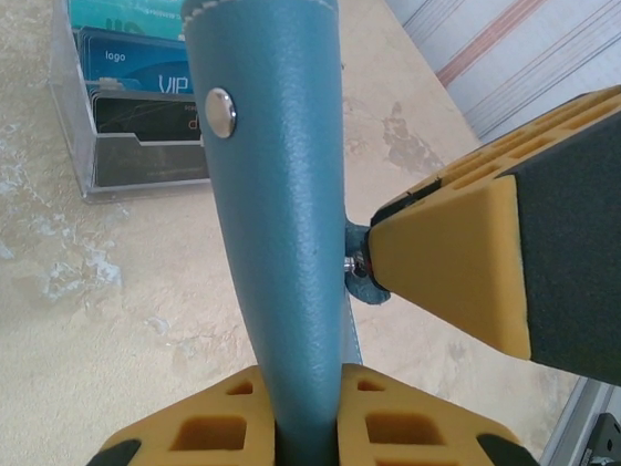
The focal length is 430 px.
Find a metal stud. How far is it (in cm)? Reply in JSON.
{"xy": [220, 110], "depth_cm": 5.5}
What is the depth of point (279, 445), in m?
0.066
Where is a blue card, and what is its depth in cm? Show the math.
Location: (144, 62)
Edge pixels: (131, 88), (139, 36)
Apparent size = √((139 - 131)² + (88 - 36)²) = 53 px
Physical size ≈ 3.3 cm
Distance from the camera = focal length · physical size / apparent size = 430 · 3.3 / 53 = 26.8 cm
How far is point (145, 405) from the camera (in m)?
0.234
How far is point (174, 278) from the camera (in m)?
0.277
